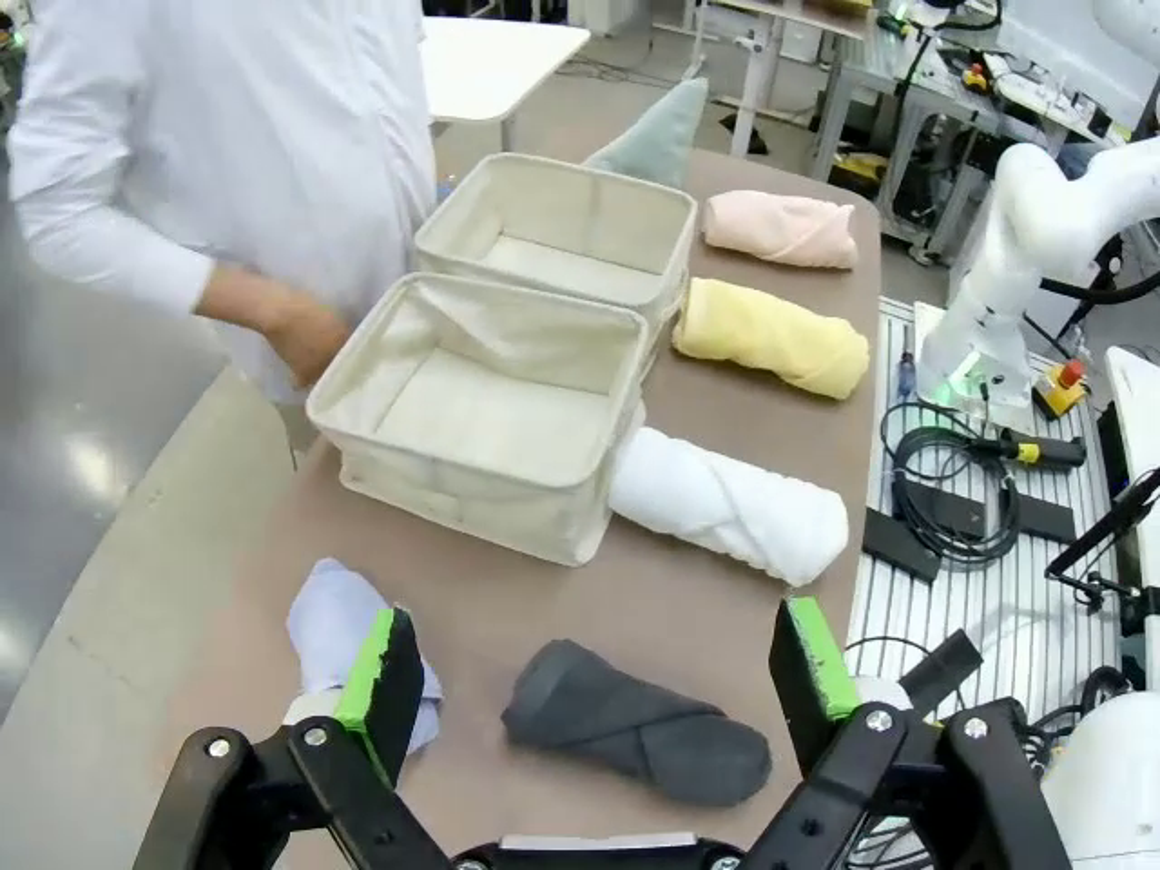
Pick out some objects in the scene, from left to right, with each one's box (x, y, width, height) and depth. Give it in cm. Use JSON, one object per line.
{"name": "beige fabric storage bin", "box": [306, 274, 341, 292], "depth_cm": 71.4}
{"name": "beige fabric storage bin", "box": [415, 154, 283, 187], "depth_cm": 85.9}
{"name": "white table", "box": [422, 16, 169, 134], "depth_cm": 125.6}
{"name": "dark gray rolled towel", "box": [502, 640, 270, 167], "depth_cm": 48.2}
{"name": "light green cloth", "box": [585, 78, 124, 110], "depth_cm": 88.6}
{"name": "white rolled towel", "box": [611, 428, 237, 159], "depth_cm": 57.0}
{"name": "yellow rolled towel", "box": [672, 279, 198, 120], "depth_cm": 70.6}
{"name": "pink rolled towel", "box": [703, 190, 154, 80], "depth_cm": 83.3}
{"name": "white table", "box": [984, 54, 129, 98], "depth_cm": 166.1}
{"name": "white table", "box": [1106, 348, 54, 343], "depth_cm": 90.4}

